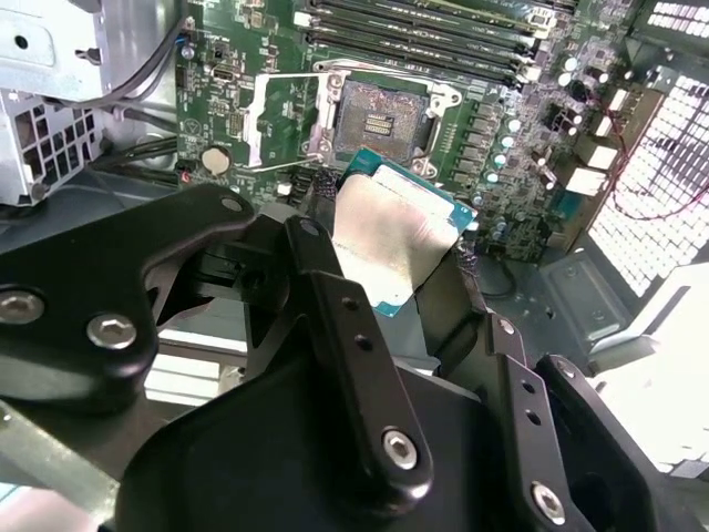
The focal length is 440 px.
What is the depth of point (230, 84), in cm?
30.0
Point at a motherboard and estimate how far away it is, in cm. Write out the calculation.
Location: (473, 93)
Endpoints: (180, 130), (598, 130)
Apparent span = 598 - 180 = 418 px
True span ~ 29.5 cm
Distance = focal length * true span / apparent span = 440 * 29.5 / 418 = 31.1 cm
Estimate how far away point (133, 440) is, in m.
0.060
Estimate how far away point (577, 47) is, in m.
0.281
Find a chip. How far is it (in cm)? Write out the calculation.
Location: (380, 119)
Endpoints: (338, 115), (425, 129)
Apparent span = sqrt((425 - 338)**2 + (129 - 115)**2) = 88 px
True span ~ 6.2 cm
Distance = focal length * true span / apparent span = 440 * 6.2 / 88 = 31.0 cm
